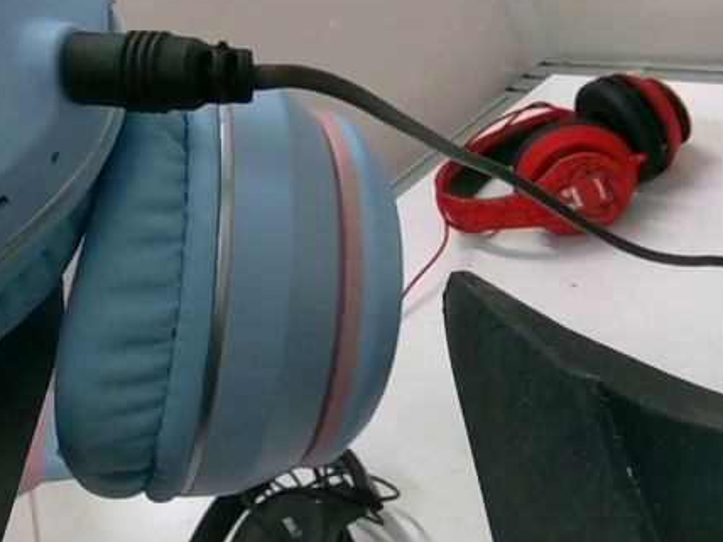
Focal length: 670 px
Which half of the frame is the worse place to drop a tool that must not touch the headphones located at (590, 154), left or right?
right
Which word wrongly describes where the black plug is relative to the headphones, left or right?
right
A helper must lay a rope straight from the camera to one object. Which requires the shortest rope, the headphones or the black plug?
the black plug
If a torch held at the camera lights two identical objects, which ends up lit more strongly, the headphones or the black plug?
the black plug
